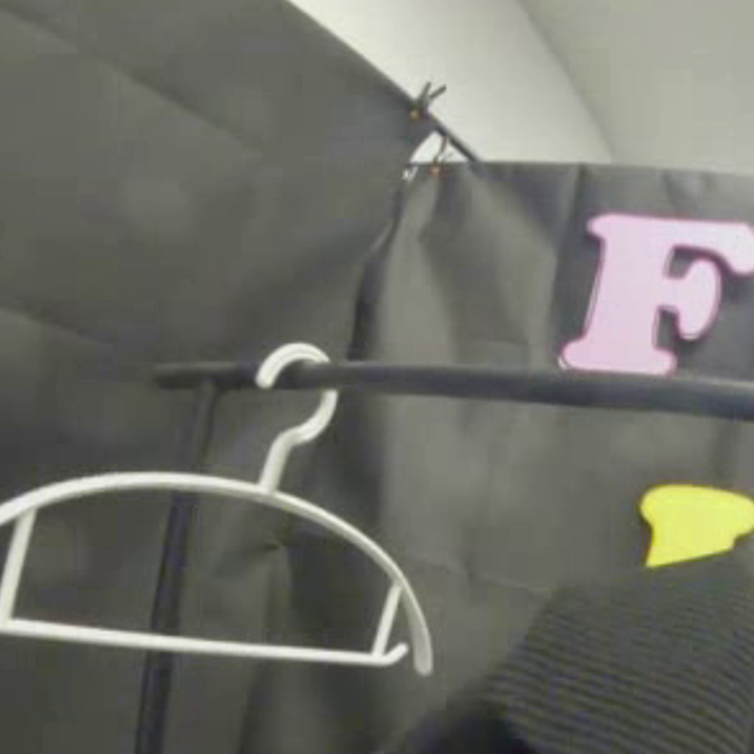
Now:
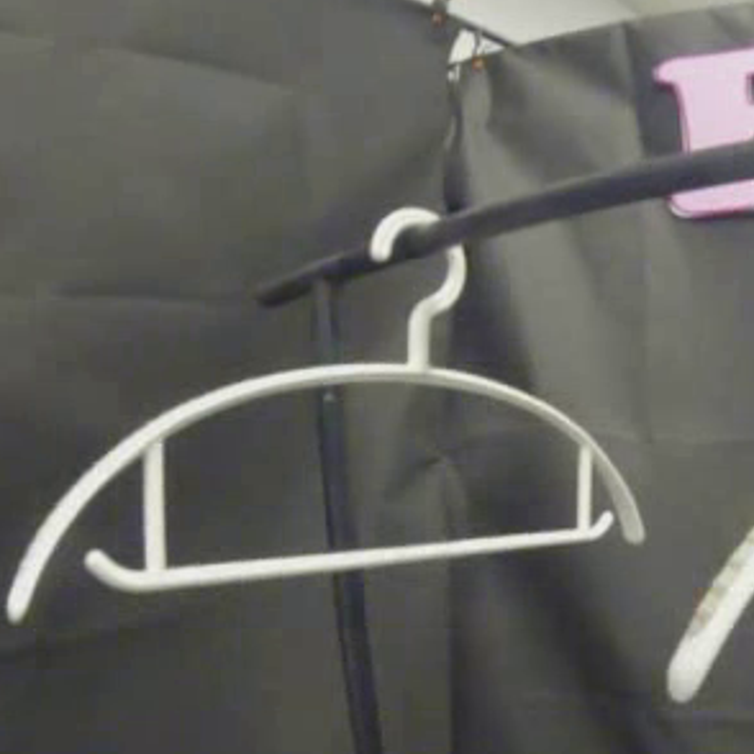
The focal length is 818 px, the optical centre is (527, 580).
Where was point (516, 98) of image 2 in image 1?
[456, 213]
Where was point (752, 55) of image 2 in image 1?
[685, 227]
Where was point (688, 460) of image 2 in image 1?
[501, 602]
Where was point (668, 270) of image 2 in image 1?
[534, 427]
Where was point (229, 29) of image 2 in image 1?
[228, 81]
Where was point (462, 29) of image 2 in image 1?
[434, 131]
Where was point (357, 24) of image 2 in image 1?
[342, 104]
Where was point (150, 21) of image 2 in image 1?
[161, 54]
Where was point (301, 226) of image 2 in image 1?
[218, 291]
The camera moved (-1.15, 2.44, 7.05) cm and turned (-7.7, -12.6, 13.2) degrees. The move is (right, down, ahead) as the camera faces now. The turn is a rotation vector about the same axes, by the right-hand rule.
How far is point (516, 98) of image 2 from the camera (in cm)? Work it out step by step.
Same point in image 1: (456, 213)
Lens distortion: too large to triangulate
Estimated depth ≈ 116.4 cm
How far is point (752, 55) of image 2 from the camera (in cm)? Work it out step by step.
Same point in image 1: (685, 227)
Lens distortion: too large to triangulate
Estimated depth ≈ 98.7 cm
